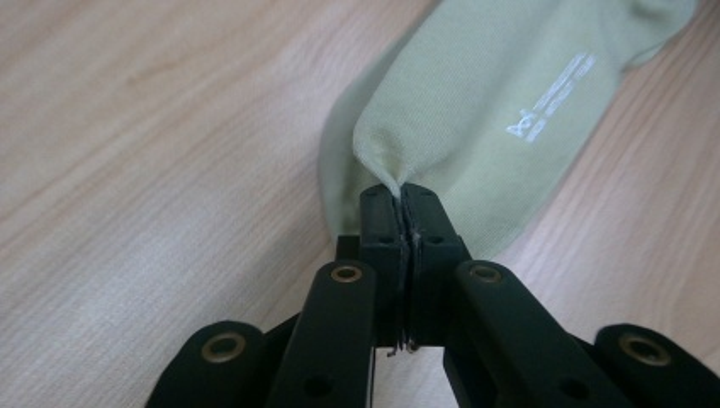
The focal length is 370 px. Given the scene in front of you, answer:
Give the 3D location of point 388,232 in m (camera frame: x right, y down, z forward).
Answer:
(0.007, 0.006, 0.082)

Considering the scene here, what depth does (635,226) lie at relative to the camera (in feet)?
0.47

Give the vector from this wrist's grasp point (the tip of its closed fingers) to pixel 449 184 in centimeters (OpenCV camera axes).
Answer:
(1.9, -1.3, 1.0)

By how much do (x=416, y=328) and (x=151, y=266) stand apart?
95 millimetres

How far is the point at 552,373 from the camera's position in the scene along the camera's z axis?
49 mm

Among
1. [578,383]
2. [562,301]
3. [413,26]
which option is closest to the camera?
[578,383]

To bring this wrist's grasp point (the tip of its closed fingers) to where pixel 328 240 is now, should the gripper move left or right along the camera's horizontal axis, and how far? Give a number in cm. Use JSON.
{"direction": "left", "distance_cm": 2.1}

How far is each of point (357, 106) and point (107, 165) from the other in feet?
0.31

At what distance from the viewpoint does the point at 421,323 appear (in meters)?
0.08

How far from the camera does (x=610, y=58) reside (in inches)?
6.35

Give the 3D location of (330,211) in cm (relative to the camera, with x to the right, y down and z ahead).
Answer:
(-1.0, 0.3, 12.8)

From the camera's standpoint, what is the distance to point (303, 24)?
0.515ft

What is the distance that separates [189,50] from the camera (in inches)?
5.86

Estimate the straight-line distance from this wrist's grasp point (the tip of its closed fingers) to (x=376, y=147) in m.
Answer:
0.02

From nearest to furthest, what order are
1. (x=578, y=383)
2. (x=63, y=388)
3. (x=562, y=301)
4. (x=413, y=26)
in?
1. (x=578, y=383)
2. (x=63, y=388)
3. (x=562, y=301)
4. (x=413, y=26)

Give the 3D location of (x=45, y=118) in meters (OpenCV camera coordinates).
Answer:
(-0.117, -0.032, 0.136)

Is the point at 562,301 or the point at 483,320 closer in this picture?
the point at 483,320

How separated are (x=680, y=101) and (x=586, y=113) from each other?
5.2 centimetres

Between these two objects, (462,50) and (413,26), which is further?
(413,26)

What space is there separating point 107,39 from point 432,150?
0.451 ft

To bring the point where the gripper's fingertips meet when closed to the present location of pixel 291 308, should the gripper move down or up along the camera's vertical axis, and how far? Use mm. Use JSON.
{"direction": "down", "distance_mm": 29}

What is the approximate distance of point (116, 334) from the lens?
11.8 centimetres

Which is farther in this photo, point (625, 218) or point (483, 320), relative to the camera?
point (625, 218)

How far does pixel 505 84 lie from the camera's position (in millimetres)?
141

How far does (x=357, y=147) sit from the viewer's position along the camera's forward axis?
0.11 m

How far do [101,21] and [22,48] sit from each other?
0.099 feet
